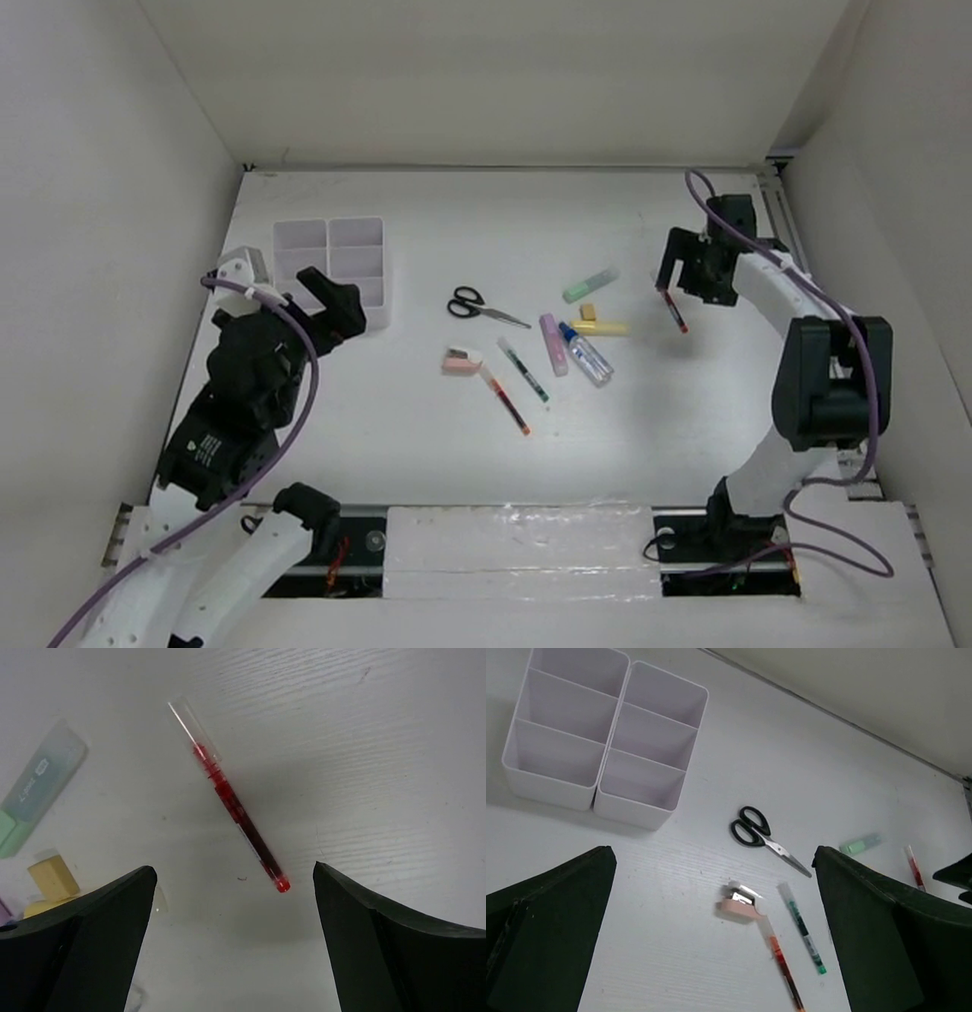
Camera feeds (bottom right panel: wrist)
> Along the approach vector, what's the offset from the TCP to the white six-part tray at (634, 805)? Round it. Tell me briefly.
18 centimetres forward.
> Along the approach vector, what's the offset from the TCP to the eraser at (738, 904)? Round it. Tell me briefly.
11 centimetres forward.
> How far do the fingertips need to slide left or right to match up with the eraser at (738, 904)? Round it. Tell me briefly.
Close to 2 centimetres to the right.
